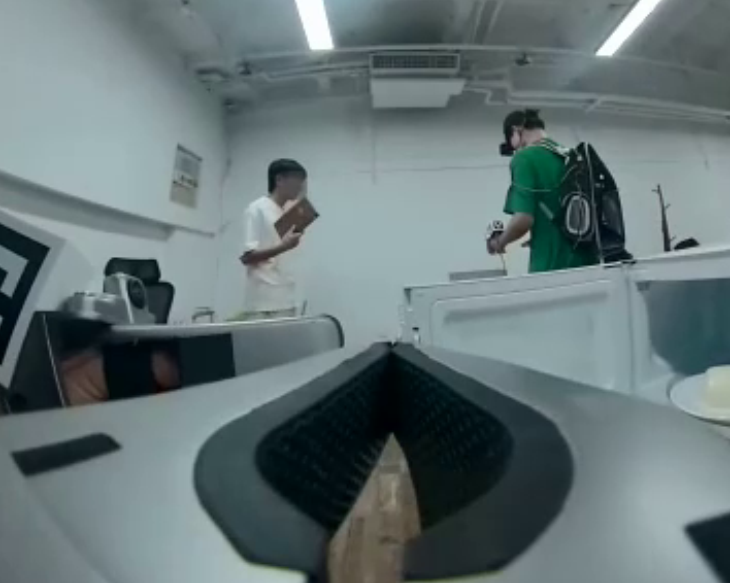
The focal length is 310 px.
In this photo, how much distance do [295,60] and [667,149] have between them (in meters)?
5.069

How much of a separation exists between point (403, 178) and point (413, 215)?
430mm

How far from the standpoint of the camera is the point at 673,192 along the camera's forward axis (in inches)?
114.95

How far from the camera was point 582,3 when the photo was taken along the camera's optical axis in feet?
6.120

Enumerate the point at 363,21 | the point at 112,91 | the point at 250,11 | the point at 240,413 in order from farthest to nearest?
the point at 363,21 > the point at 250,11 > the point at 112,91 > the point at 240,413

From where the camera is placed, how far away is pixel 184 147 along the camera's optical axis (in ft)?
8.288

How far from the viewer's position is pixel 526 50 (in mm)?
2185

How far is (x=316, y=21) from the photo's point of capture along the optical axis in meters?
1.700

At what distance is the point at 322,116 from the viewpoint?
10.437ft

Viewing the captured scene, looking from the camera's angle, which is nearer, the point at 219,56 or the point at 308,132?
the point at 219,56

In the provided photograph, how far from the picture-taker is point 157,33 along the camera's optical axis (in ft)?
5.930

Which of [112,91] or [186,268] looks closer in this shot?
[112,91]

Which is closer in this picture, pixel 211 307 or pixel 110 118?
pixel 110 118

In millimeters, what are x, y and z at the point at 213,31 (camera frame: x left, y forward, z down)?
(1487, 2055, -2247)

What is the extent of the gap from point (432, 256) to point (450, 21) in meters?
2.490

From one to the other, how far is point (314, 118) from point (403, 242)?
1.773 m

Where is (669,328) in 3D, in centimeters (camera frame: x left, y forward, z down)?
(-51.2, 41.4, 10.3)

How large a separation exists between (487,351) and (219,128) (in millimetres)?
3705

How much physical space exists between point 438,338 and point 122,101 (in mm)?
2688

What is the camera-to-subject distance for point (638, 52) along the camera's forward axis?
227.5 cm

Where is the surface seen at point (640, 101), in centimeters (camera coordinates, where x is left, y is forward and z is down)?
(-361.5, 262.0, -220.3)

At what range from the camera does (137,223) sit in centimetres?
217.3

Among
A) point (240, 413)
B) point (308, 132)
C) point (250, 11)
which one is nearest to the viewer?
point (240, 413)
